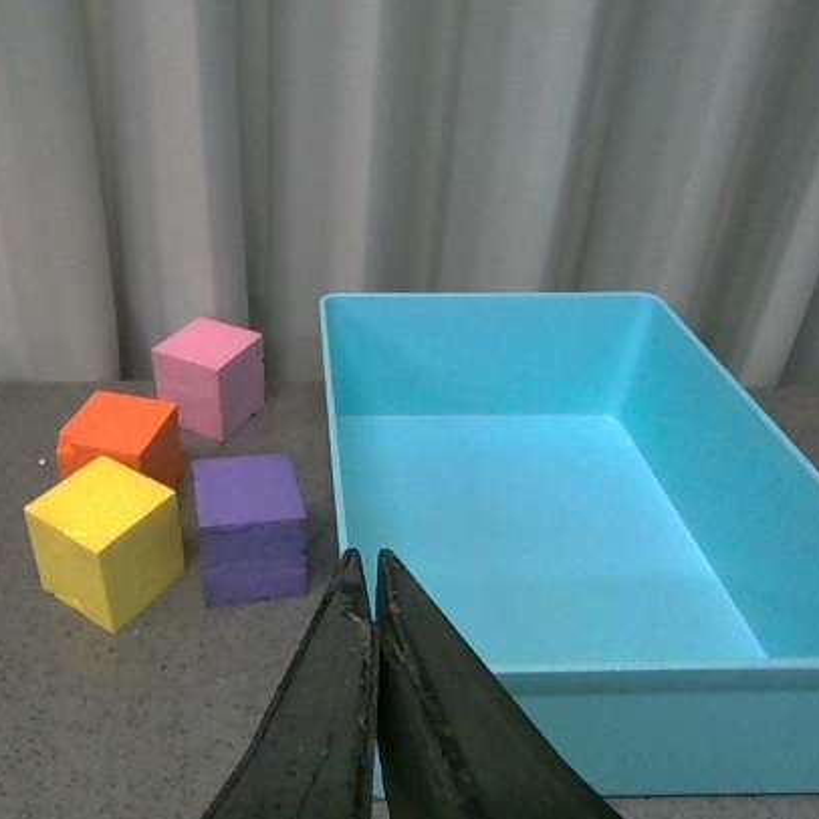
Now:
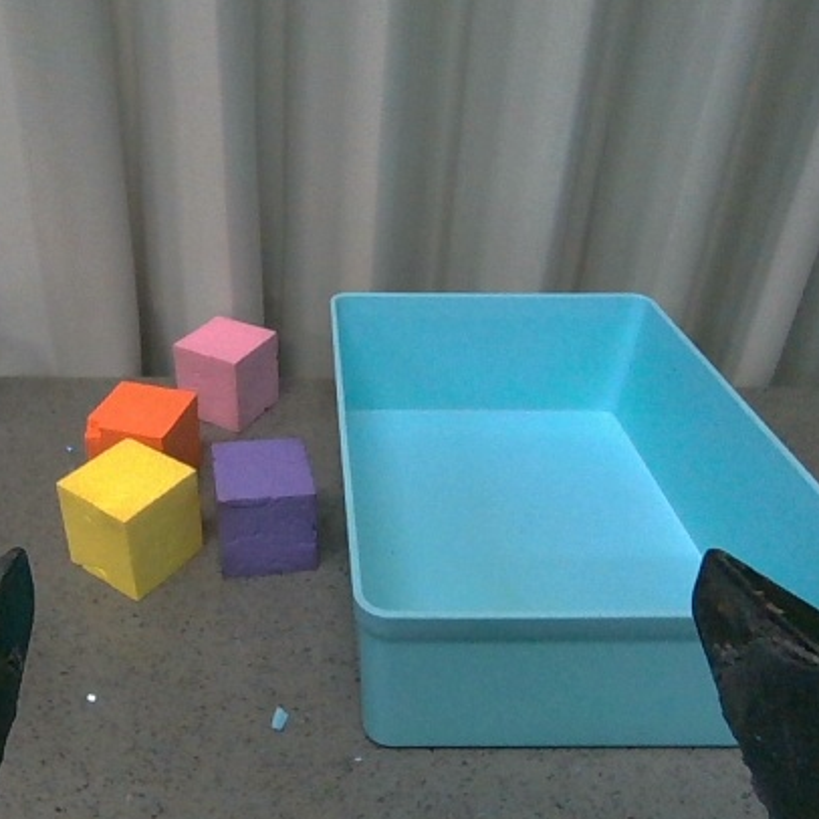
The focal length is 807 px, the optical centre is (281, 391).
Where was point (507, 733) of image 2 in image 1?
hidden
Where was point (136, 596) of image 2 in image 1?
[112, 628]
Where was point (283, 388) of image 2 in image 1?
[270, 392]
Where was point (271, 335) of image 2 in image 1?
[256, 338]
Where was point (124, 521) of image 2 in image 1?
[96, 552]
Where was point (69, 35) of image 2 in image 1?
[34, 17]
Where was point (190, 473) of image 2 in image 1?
[169, 495]
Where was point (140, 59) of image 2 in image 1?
[112, 43]
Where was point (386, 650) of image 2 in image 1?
hidden
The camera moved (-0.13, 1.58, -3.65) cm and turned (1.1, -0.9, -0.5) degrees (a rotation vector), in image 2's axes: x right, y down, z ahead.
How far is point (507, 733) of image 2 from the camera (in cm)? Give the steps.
In image 1: hidden, so can't triangulate
Estimated depth ~ 37.1 cm
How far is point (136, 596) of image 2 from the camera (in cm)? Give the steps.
In image 1: (112, 628)
Lens distortion: small
Without the rotation = (112, 628) rotated by (-1.1, 0.9, 0.5) degrees = (122, 643)
Parallax in y = 643 - 596 = 47 px
Pixels from centre = 643 - 391 = 252 px
Depth = (focal length * move down - pixels from centre * move ahead) / parallax = (807 * 1.58 - 252 * (-3.65)) / 47 = (1275.06 - (-919.8)) / 47 = 2194.86 / 47 = 46.7 cm
